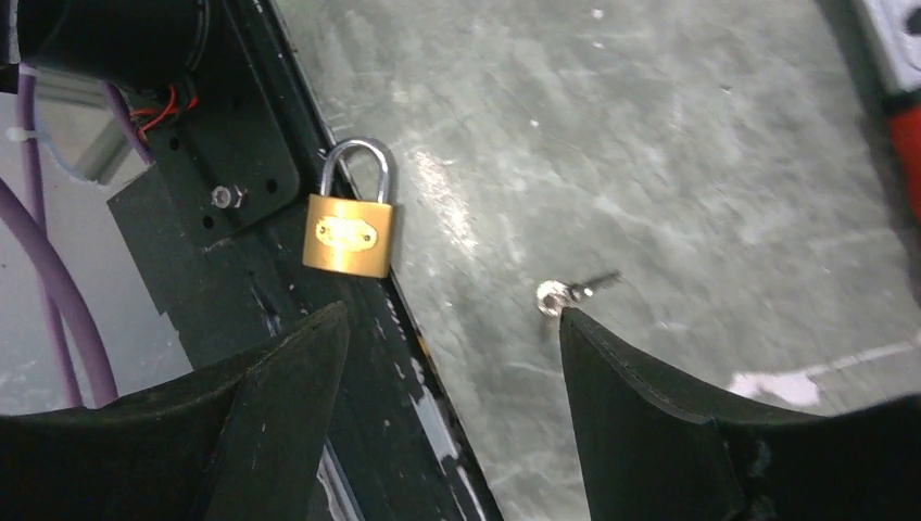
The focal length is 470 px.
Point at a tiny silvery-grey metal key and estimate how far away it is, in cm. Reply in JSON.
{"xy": [560, 295], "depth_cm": 18.8}
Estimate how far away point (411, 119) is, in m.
0.197
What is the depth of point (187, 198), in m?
0.222
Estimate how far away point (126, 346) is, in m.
0.256
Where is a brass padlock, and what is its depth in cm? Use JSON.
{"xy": [350, 225], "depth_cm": 19.7}
